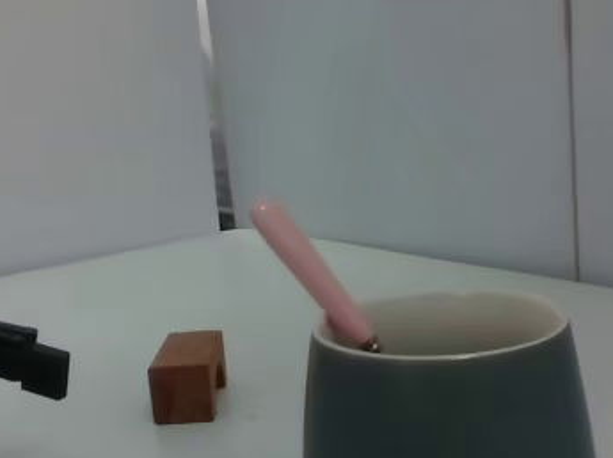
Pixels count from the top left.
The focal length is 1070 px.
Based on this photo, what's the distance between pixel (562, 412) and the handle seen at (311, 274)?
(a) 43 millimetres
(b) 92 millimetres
(b)
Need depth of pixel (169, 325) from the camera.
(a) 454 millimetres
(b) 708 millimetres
(b)
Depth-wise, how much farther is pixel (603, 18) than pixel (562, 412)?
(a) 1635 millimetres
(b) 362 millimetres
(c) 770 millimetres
(b)
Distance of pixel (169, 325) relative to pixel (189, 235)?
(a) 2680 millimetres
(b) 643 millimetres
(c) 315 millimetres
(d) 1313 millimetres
(c)
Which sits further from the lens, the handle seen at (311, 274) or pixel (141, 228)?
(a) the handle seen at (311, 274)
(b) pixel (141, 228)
(b)
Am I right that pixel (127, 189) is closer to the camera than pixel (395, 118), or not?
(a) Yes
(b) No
(b)
